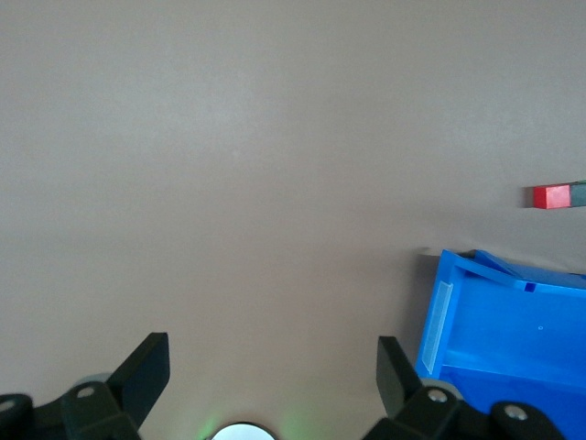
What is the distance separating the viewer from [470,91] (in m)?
0.56

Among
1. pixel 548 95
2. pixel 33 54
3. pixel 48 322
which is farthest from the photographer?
pixel 48 322

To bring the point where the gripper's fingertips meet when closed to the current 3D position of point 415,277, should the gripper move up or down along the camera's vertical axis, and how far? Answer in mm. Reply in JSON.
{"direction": "down", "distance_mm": 30}

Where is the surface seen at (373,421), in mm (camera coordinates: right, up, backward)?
(148, -377, -673)

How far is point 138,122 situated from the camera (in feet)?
1.99

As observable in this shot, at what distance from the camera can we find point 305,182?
0.60 m

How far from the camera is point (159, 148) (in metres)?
0.61

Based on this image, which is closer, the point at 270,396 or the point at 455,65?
the point at 455,65

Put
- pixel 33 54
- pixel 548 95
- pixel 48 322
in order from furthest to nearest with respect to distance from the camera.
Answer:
pixel 48 322 > pixel 33 54 > pixel 548 95

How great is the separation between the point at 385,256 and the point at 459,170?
0.19 m

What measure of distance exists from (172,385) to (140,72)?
1.904 ft

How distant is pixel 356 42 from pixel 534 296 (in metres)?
0.52

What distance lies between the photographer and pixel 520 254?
59.3cm

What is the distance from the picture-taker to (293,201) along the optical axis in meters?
0.61

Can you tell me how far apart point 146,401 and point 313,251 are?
1.639 ft

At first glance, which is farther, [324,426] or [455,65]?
[324,426]

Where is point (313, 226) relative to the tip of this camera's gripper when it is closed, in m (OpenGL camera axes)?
(0.041, 0.057, -0.450)

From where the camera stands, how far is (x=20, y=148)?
0.63 metres

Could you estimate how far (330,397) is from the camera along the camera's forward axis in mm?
671

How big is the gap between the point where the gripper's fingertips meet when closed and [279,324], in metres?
0.50

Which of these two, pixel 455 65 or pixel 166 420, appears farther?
pixel 166 420

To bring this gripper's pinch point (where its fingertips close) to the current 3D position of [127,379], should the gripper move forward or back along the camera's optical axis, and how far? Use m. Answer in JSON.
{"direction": "back", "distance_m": 0.049}

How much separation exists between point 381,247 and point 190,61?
1.460 ft

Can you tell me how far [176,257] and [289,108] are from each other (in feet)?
1.08

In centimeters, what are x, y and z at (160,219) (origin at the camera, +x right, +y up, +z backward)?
(-24.2, 0.8, -63.4)

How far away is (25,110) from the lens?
0.62 m

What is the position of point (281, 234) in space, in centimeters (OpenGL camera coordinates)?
(-2.5, -1.8, -62.1)
